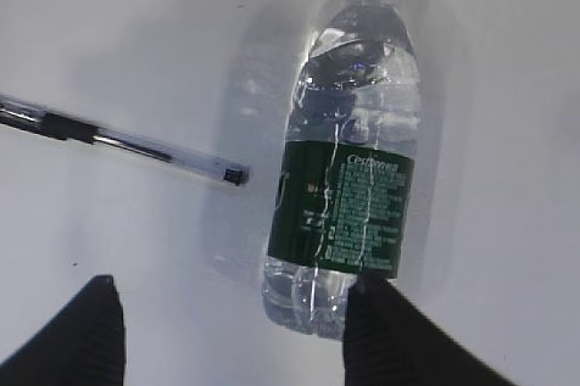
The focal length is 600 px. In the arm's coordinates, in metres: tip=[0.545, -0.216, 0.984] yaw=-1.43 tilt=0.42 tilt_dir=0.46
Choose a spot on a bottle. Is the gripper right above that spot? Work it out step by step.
Bottle: pixel (347, 163)
Spot straight below the gripper: (270, 212)
Offset right in the image ≈ 0.033 m
Offset up in the image ≈ 0.023 m
Image right, in the arm's axes = (cos(yaw), sin(yaw)) = (cos(-1.43), sin(-1.43)) = (0.140, -0.990)
Image up, in the arm's axes = (-sin(yaw), cos(yaw)) = (0.990, 0.140)
Move = offset right × image right + offset up × image up = 0.033 × (0.140, -0.990) + 0.023 × (0.990, 0.140) = (0.027, -0.029) m
Goal = tip + move = (0.545, -0.216) + (0.027, -0.029) = (0.572, -0.245) m
Distance to move = √(0.027² + (-0.029)²) = 0.040 m
Lined up (within 0.02 m)? 0.040 ≥ 0.02, so no
